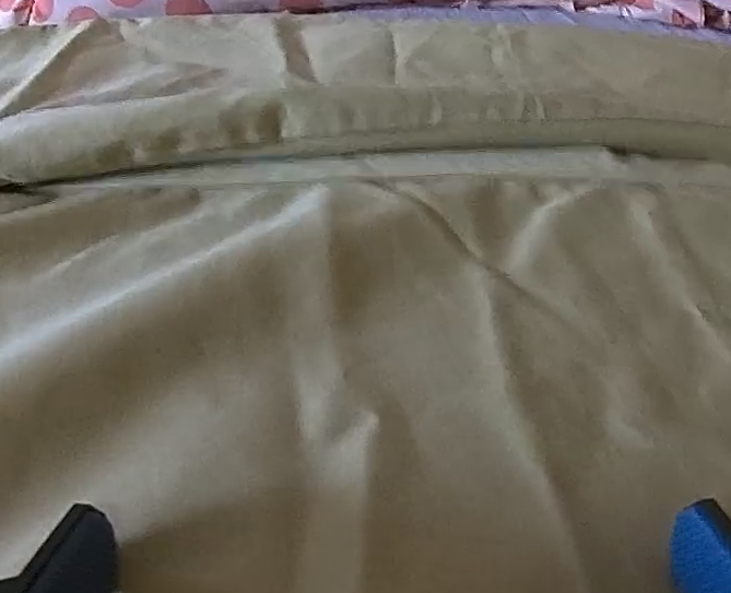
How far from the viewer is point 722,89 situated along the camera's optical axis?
0.290 metres

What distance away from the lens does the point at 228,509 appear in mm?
122

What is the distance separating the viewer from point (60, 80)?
0.313m

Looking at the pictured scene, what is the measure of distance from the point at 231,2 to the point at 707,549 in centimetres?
40.5

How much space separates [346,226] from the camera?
0.613ft

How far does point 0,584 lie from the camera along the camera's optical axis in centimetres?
8.0

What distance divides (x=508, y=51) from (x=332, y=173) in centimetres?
15.4

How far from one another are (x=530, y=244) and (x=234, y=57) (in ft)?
0.723

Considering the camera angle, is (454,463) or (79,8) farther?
(79,8)

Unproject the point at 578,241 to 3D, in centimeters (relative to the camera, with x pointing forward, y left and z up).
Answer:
(18.6, -6.1, 1.6)

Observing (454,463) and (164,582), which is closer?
(164,582)

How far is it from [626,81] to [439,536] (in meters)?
0.258

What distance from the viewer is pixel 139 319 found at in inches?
6.20

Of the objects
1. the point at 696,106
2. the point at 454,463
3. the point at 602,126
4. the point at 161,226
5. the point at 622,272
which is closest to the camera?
the point at 454,463

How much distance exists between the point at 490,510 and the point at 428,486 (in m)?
0.013

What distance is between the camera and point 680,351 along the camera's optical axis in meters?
0.154

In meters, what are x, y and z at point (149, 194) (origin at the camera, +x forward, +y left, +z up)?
(0.213, 0.072, 0.034)

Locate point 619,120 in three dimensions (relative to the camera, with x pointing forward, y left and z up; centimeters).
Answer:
(23.2, -9.4, 6.6)

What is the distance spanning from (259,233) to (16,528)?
102 millimetres

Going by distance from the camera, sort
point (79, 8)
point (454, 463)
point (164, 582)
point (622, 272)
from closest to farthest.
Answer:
point (164, 582)
point (454, 463)
point (622, 272)
point (79, 8)

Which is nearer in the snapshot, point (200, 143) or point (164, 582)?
point (164, 582)

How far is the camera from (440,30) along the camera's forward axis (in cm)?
33.6

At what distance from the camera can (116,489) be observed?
124mm
